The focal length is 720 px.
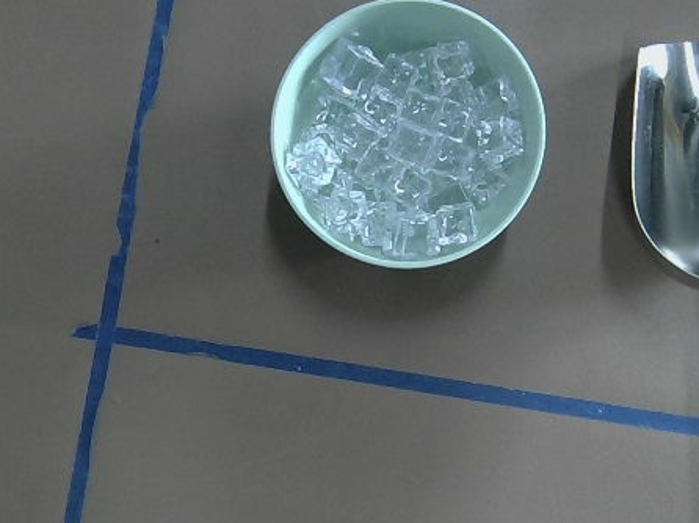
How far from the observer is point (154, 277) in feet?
1.37

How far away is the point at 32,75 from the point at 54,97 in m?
0.02

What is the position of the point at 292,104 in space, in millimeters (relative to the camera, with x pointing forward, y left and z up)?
(378, 29, 81)

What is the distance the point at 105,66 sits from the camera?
1.414ft

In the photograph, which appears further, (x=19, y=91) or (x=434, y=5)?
(x=19, y=91)

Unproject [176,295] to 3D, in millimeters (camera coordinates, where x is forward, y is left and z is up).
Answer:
(416, 99, -19)

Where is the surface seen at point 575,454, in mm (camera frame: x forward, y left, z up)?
(395, -126, -107)

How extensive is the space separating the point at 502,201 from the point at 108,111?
23.3cm

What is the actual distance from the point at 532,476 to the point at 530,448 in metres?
0.02

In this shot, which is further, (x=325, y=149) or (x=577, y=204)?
(x=577, y=204)

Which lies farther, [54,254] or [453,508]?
[54,254]

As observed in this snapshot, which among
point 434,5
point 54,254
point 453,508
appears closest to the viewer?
point 434,5

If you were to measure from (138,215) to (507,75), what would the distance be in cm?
21.8

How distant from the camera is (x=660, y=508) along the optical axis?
1.278 feet

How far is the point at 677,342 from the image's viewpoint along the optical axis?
397 mm

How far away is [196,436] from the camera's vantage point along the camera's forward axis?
40.8 cm

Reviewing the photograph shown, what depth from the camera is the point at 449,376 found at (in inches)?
15.87

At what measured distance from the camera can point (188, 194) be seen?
0.42 m

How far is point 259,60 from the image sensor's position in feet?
1.40

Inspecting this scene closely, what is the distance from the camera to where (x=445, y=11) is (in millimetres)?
369

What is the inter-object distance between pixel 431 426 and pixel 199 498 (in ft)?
0.45

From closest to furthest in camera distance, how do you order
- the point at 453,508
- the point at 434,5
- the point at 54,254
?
the point at 434,5, the point at 453,508, the point at 54,254

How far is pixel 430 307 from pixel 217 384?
12.8 cm
